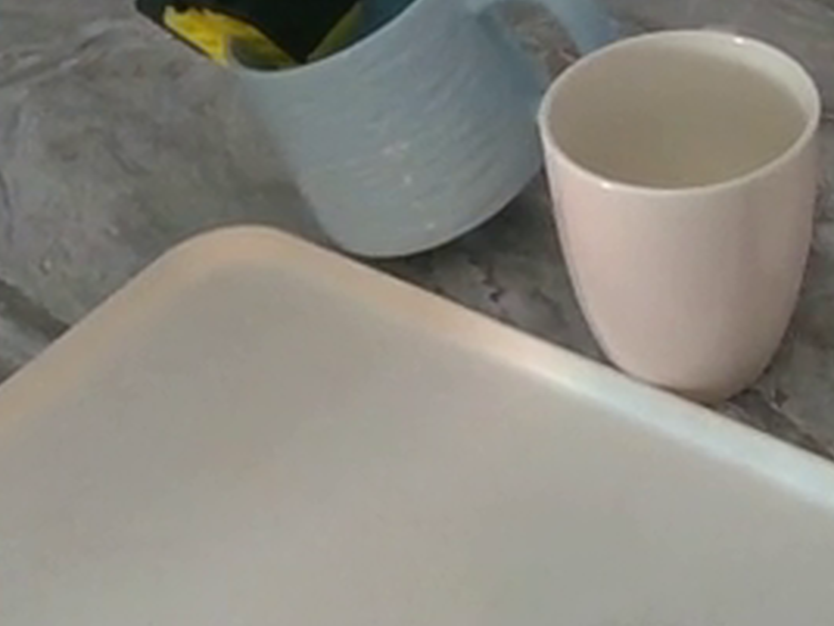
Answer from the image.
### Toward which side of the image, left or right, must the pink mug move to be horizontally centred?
Left.

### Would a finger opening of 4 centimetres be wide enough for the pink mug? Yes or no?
No.

